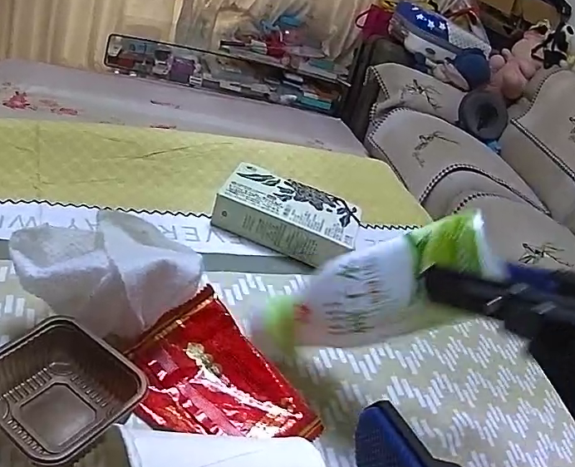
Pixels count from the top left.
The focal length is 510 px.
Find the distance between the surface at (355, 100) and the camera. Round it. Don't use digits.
nine feet
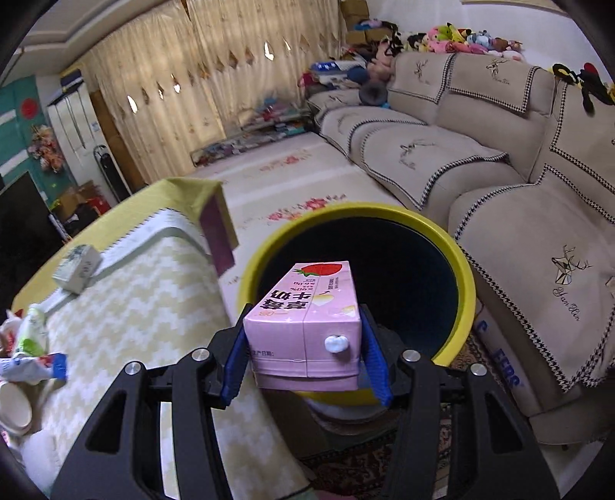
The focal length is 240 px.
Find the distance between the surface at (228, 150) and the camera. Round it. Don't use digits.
seven feet
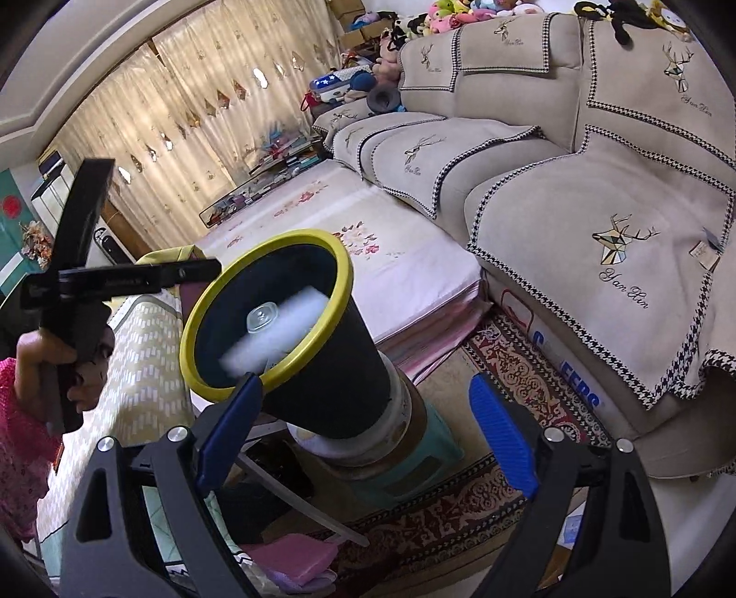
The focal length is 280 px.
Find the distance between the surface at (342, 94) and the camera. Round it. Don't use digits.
six feet
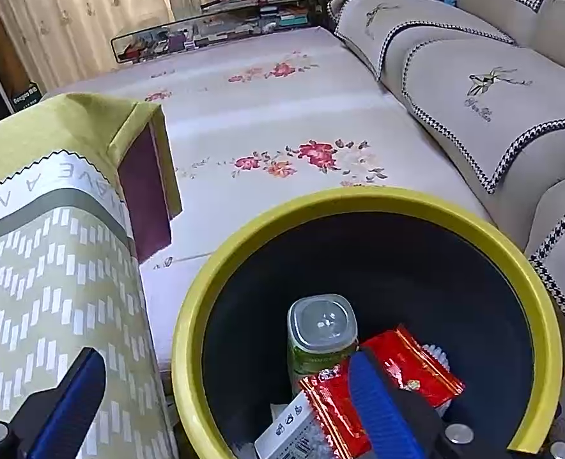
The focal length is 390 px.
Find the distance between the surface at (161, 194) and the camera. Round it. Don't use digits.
two feet
